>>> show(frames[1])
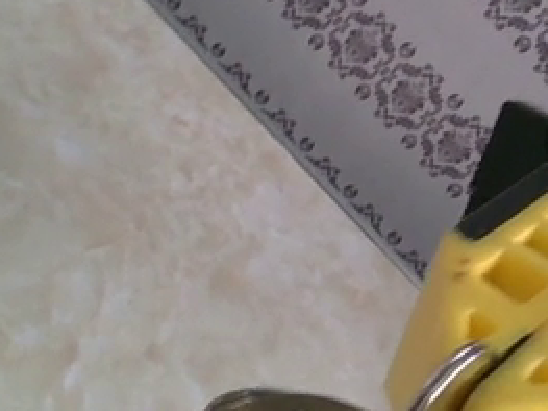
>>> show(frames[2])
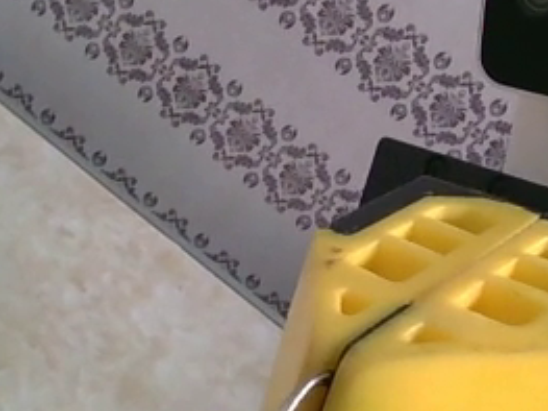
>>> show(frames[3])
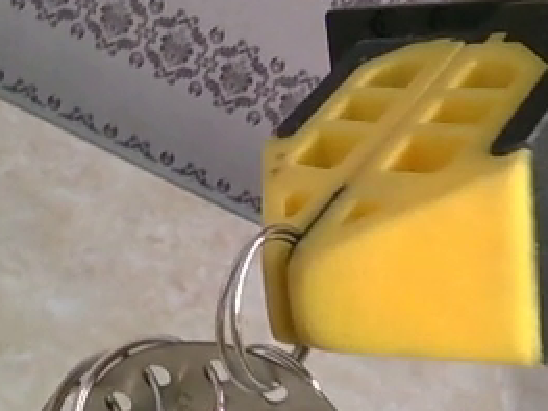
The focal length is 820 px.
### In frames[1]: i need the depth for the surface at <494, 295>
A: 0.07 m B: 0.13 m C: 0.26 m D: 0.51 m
B

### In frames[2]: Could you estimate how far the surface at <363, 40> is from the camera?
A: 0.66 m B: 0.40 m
A

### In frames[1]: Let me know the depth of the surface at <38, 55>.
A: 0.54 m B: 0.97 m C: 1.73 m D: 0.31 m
A

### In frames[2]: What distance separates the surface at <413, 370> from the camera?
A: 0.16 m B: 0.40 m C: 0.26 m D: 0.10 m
D

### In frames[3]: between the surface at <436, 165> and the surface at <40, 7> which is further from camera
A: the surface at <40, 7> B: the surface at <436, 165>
A

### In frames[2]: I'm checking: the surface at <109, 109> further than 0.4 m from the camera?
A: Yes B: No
A

